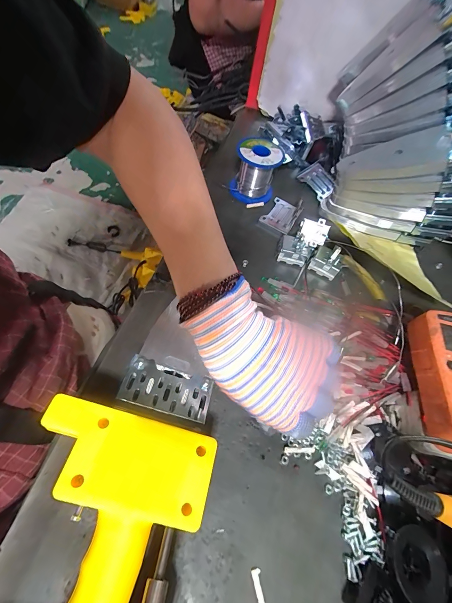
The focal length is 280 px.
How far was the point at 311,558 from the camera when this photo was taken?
223mm

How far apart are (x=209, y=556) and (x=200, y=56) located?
1157mm

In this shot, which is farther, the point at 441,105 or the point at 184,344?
the point at 441,105

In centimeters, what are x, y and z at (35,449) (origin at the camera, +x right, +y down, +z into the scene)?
(-20.3, 15.8, 29.5)

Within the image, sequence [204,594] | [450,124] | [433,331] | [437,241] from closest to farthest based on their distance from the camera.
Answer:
[204,594] < [433,331] < [450,124] < [437,241]

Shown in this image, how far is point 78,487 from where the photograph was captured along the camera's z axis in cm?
18.1

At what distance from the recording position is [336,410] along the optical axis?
0.887ft

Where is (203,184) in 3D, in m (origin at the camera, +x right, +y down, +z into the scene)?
(-0.019, -0.100, 0.235)

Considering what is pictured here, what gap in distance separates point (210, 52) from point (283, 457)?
1.114m

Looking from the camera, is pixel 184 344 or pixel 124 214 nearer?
pixel 184 344

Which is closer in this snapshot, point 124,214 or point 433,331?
point 433,331

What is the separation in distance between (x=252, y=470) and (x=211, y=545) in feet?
0.201

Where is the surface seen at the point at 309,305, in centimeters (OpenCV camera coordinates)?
(9.7, 0.4, 32.0)

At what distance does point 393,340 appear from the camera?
1.040 feet

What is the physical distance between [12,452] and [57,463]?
8.9 cm

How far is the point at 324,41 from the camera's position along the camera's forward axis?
0.607 metres

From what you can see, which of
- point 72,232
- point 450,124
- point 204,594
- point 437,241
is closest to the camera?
point 204,594

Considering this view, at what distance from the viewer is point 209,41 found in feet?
2.677

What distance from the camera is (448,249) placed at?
0.411 meters

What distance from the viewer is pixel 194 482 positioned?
0.660 ft

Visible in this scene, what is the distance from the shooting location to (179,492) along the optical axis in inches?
7.72

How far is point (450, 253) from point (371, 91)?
25.4cm

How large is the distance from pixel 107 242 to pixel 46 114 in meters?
1.134
